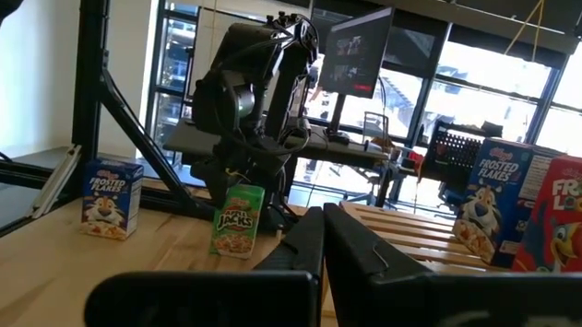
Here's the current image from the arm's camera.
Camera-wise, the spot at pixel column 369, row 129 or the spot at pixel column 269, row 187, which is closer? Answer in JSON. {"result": "spot at pixel column 269, row 187"}
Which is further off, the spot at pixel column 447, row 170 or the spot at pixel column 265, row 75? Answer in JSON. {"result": "spot at pixel column 447, row 170"}
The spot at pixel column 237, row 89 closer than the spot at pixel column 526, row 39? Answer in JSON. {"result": true}
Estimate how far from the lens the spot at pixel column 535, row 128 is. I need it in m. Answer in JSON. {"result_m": 3.49}
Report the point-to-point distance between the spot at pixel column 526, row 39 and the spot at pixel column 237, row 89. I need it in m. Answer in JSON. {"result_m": 4.05}
